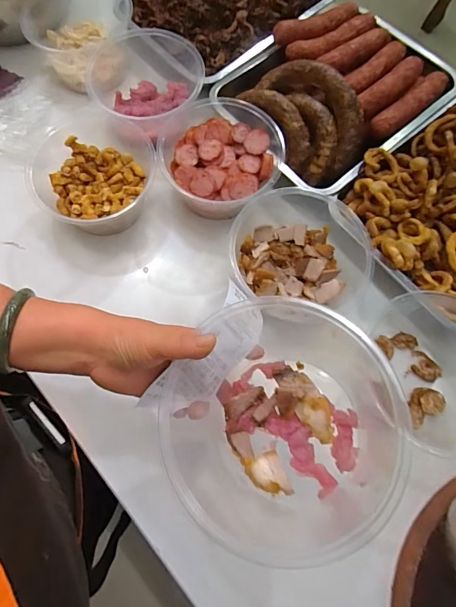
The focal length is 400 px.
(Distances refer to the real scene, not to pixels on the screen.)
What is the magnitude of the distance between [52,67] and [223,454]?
0.657 m

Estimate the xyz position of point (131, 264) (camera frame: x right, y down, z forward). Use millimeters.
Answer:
(-140, -61, 564)

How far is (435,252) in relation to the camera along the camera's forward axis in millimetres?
570

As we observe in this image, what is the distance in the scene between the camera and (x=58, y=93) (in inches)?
24.36

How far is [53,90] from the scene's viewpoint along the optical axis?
61.9cm

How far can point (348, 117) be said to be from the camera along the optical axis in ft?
1.841

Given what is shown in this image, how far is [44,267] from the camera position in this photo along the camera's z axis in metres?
0.554

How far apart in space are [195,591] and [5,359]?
13.96 inches

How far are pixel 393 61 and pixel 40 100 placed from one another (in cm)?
58.2

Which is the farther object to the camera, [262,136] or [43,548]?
[262,136]

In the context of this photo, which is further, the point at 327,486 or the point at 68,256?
the point at 68,256

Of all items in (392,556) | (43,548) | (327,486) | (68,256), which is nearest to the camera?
(43,548)

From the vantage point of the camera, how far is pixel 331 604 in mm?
498

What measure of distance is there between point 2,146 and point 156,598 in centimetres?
110.9

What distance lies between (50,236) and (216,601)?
49.4cm

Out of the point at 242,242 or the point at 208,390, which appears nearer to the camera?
the point at 208,390

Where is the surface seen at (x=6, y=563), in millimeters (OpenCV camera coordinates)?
(-118, 135, 224)

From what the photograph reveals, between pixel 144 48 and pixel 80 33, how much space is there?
110 mm

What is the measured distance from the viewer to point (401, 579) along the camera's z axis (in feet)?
1.587

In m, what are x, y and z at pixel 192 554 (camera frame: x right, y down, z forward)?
(-0.044, 0.282, 0.502)

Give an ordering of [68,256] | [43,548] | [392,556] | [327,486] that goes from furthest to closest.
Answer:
1. [68,256]
2. [392,556]
3. [327,486]
4. [43,548]

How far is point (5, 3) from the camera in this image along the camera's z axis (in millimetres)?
545

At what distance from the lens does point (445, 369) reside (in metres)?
0.568
